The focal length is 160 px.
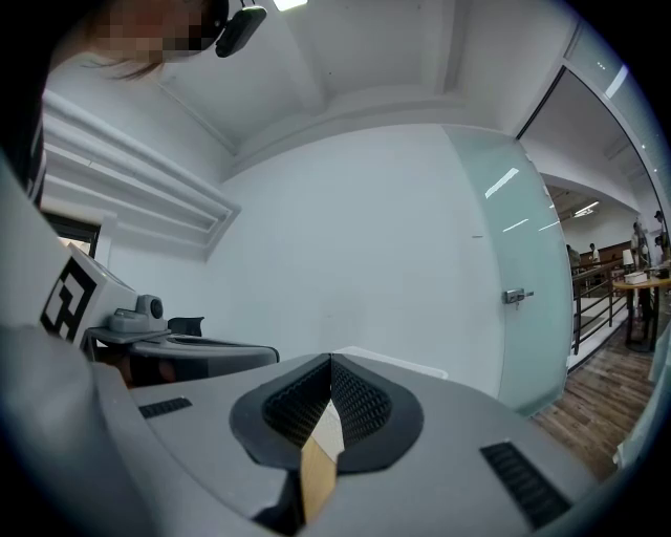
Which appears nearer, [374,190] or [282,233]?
[374,190]

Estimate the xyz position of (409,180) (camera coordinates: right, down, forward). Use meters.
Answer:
(0.546, -0.666, 0.966)

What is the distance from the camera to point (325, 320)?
101.9 cm

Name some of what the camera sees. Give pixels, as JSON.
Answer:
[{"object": "frosted glass door", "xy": [513, 309]}]

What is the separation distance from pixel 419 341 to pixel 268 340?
105.3cm

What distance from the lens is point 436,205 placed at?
90.8cm

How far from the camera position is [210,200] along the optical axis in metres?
1.109

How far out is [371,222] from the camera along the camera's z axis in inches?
39.65

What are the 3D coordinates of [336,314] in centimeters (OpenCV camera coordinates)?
(2.3, 25.6, 100.6)

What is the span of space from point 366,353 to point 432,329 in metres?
0.601

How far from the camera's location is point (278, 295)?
1.122 meters

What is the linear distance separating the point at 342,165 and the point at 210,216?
4.373 feet

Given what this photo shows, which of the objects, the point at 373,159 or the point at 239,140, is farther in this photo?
the point at 239,140

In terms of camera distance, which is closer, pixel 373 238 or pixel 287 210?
pixel 373 238

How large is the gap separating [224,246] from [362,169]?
137.2cm

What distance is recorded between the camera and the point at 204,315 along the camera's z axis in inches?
50.73

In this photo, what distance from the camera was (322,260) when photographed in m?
1.063

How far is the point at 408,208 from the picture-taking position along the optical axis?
3.132 ft
